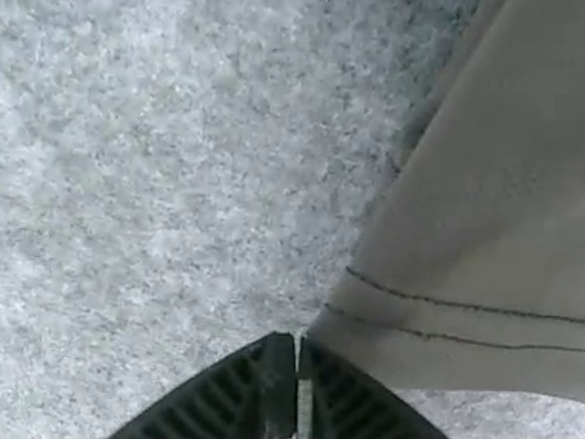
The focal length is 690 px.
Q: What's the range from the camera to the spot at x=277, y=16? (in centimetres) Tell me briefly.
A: Roughly 15.7 centimeters from the viewpoint.
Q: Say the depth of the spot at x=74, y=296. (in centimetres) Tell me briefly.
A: Roughly 19.8 centimeters from the viewpoint.
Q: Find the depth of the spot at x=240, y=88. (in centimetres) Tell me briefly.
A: 16.6 centimeters, roughly.
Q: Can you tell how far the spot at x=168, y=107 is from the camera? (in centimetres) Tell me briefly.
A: 16.9 centimeters or so.
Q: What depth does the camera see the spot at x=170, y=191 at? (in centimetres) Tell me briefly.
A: About 18.0 centimeters from the camera.
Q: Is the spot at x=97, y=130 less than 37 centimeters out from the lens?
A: yes
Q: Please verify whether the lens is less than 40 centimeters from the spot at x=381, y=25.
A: yes
